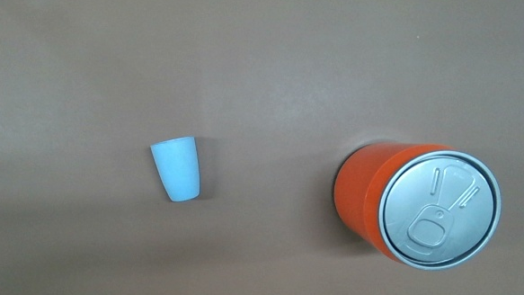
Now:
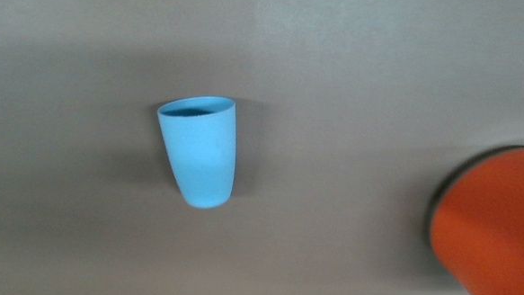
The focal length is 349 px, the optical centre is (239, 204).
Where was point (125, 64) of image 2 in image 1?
[131, 126]
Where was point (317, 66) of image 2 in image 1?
[239, 113]
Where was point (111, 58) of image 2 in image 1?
[124, 124]
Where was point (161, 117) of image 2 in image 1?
[152, 147]
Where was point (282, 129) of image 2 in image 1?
[226, 152]
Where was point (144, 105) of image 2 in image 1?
[141, 148]
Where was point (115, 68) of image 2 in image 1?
[126, 129]
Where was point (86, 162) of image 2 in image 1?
[109, 188]
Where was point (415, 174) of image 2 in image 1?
[316, 170]
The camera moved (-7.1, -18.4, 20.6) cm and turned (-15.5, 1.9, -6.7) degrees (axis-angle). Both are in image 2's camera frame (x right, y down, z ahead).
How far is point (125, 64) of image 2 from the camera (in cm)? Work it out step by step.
Same point in image 1: (131, 126)
Lens distortion: small
Without the rotation = (131, 126) rotated by (15.5, -1.9, 6.7) degrees = (122, 1)
Shift in y = 1 - 64 = -63 px
Pixels from centre = 1 - 204 = -203 px
Depth = (focal length * move down - pixels from centre * move ahead) / shift = (349 * (-18.4) - (-203) * 20.6) / (-63) = (-6421.6 - (-4181.8)) / (-63) = -2239.8 / (-63) = 35.6 cm
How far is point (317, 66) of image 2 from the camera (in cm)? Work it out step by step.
Same point in image 1: (239, 113)
Lens distortion: small
Without the rotation = (239, 113) rotated by (15.5, -1.9, 6.7) degrees = (245, 2)
Shift in x = 245 - 317 = -72 px
Pixels from centre = 245 - 239 = 6 px
Depth = (focal length * move right - pixels from centre * move ahead) / shift = (349 * (-7.1) - 6 * 20.6) / (-72) = (-2477.9 - 123.6) / (-72) = -2601.5 / (-72) = 36.1 cm
